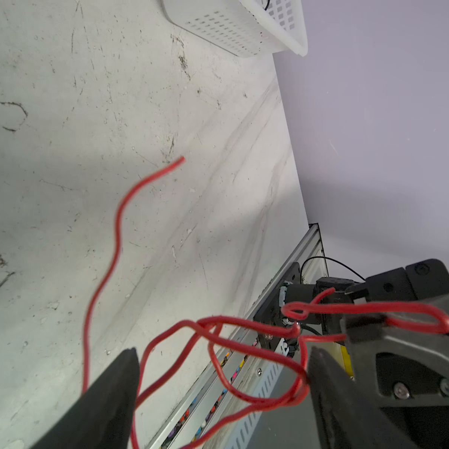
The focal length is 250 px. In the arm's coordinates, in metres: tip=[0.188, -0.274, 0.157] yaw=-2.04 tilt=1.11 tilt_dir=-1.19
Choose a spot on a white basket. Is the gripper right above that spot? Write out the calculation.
White basket: pixel (235, 24)
Spot straight below the gripper: (58, 335)
Error right in the image ≈ 0.113 m
Error up in the image ≈ 0.319 m
Image right, in the arm's axes = (cos(yaw), sin(yaw)) = (cos(-2.04), sin(-2.04)) = (-0.452, -0.892)
Image up, in the arm's axes = (-sin(yaw), cos(yaw)) = (0.892, -0.452)
Move = error right × image right + error up × image up = 0.113 × (-0.452, -0.892) + 0.319 × (0.892, -0.452) = (0.233, -0.245) m
New position = tip + move = (0.188, -0.274) + (0.233, -0.245) = (0.421, -0.519) m
Distance to move = √(0.233² + (-0.245)²) = 0.338 m
Lined up (within 0.02 m)? 0.338 ≥ 0.02, so no
